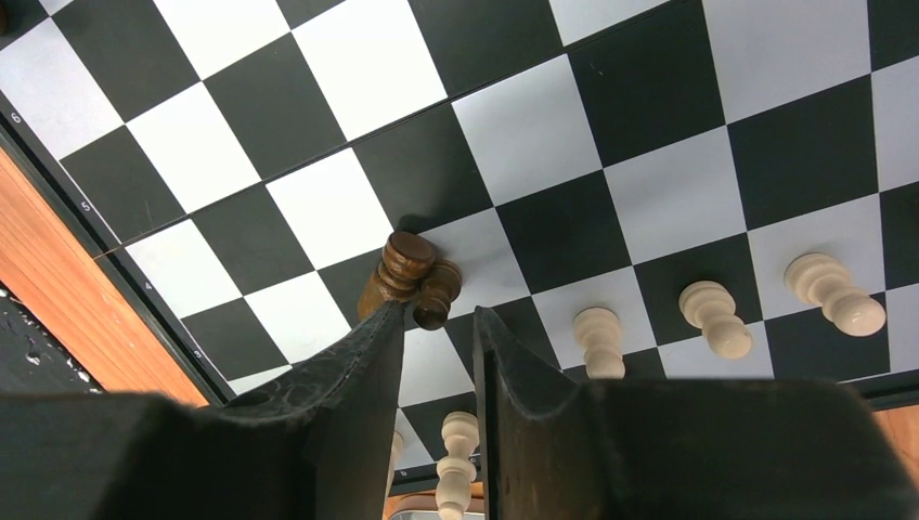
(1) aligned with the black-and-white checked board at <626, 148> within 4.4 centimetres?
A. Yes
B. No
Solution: B
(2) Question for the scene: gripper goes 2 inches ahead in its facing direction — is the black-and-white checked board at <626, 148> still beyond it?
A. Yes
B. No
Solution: B
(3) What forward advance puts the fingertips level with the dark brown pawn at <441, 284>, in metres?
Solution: 0.011 metres
